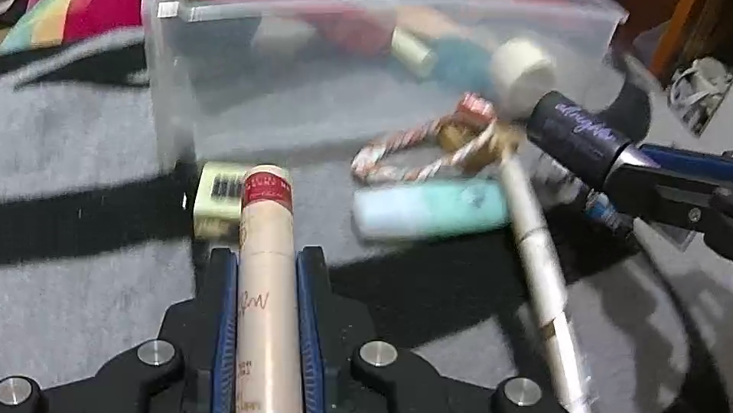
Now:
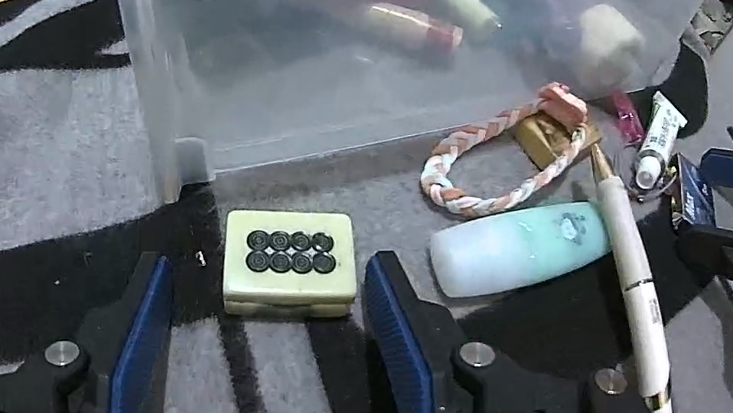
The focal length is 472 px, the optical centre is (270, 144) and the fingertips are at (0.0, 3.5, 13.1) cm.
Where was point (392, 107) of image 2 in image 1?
[343, 117]
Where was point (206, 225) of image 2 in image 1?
[191, 184]
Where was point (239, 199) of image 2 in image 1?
[214, 161]
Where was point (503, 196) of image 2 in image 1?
[414, 170]
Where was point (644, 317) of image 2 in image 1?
[537, 260]
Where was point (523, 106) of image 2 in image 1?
[444, 115]
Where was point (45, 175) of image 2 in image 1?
[79, 151]
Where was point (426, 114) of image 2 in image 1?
[371, 124]
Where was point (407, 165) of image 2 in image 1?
[347, 155]
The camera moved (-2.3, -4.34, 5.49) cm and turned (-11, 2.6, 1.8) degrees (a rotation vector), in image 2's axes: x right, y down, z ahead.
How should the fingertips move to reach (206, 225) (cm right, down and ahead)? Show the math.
In image 1: (191, 184)
Lens distortion: small
Without the rotation = (191, 184) rotated by (11, -2.6, -1.8) degrees = (168, 96)
Shift in y = 96 - 225 = -129 px
Pixels from centre = 96 - 144 = -48 px
Depth = (focal length × move down - pixels from centre × move ahead) / shift = (472 × (-4.34) - (-48) × 5.49) / (-129) = (-2048.48 - (-263.52)) / (-129) = -1784.96 / (-129) = 13.8 cm
Right of the camera = (x - centre x) × depth / focal length = (206 - 270) × 13.8 / 472 = -1.9 cm
Down from the camera = (y - centre y) × depth / focal length = (225 - 144) × 13.8 / 472 = 2.4 cm
Offset = (right, down, depth) - fingertips = (-1.9, 2.4, 13.8) - (0.0, 3.5, 13.1) = (-1.9, -1.1, 0.7) cm
Is that point where the fingertips would close? maybe
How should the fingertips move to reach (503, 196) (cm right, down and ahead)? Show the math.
In image 1: (414, 170)
Lens distortion: significant, but it mostly cancels in the depth
Without the rotation = (414, 170) rotated by (11, -2.6, -1.8) degrees = (391, 75)
Shift in y = 75 - 196 = -121 px
Pixels from centre = 75 - 144 = -69 px
Depth = (focal length × move down - pixels from centre × move ahead) / shift = (472 × (-4.34) - (-69) × 5.49) / (-121) = (-2048.48 - (-378.81)) / (-121) = -1669.67 / (-121) = 13.8 cm
Right of the camera ≈ 7.5 cm
Down from the camera ≈ 1.7 cm
Offset = (right, down, depth) - fingertips = (7.5, 1.7, 13.8) - (0.0, 3.5, 13.1) = (7.5, -1.8, 0.7) cm
Is that point where the fingertips would close? no
